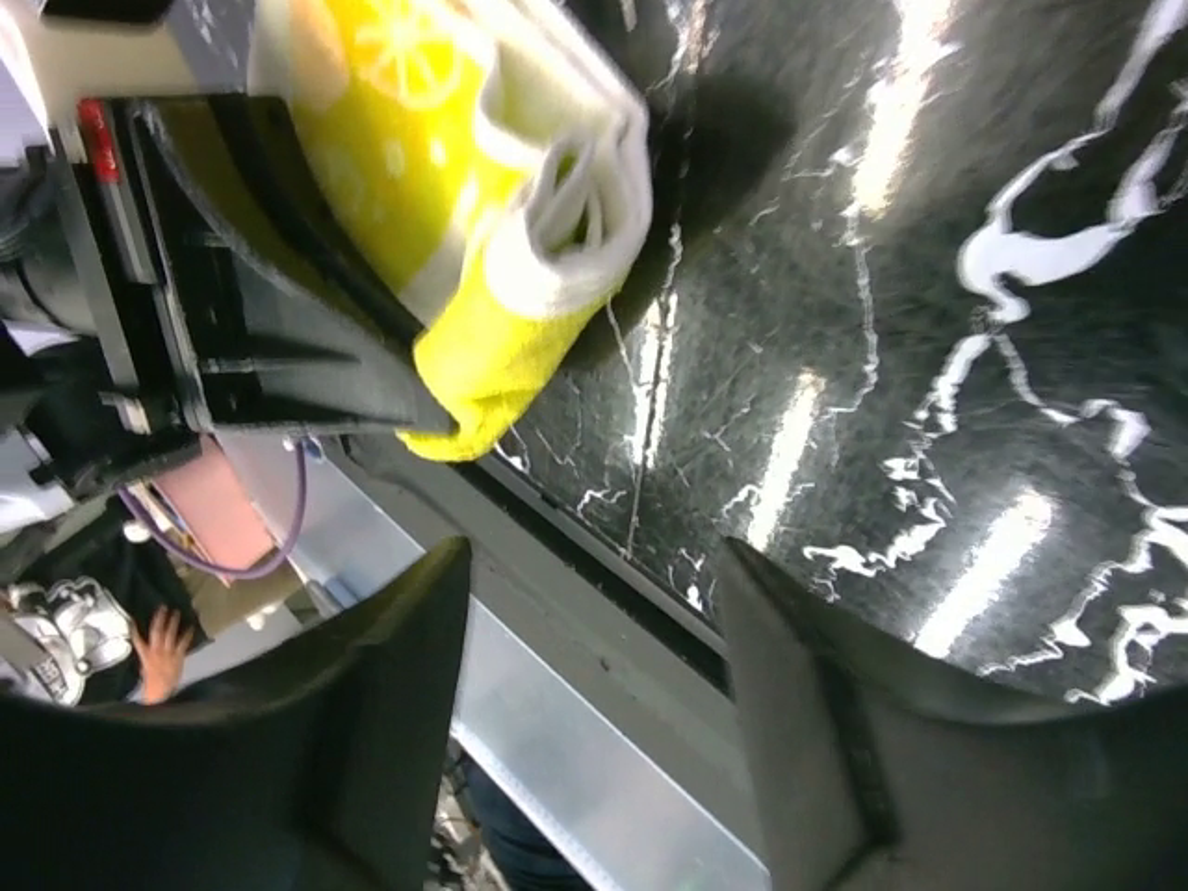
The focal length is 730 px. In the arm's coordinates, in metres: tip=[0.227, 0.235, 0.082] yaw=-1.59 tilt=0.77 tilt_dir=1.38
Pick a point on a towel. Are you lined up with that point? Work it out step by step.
Towel: pixel (485, 93)
Going straight down, the gripper lands at: (789, 385)
Error right in the picture: about -0.077 m
Error up in the picture: about 0.063 m
Picture right, in the arm's axes = (cos(yaw), sin(yaw)) = (cos(-1.59), sin(-1.59)) = (-0.019, -1.000)
Picture up, in the arm's axes = (-sin(yaw), cos(yaw)) = (1.000, -0.019)
Move = error right * picture right + error up * picture up = -0.077 * (-0.019, -1.000) + 0.063 * (1.000, -0.019) = (0.064, 0.076) m
New position = tip + move = (0.227, 0.235) + (0.064, 0.076) = (0.291, 0.311) m
Length of the move = sqrt(0.064^2 + 0.076^2) = 0.099 m
Lined up (within 0.02 m)? 0.099 >= 0.02, so no
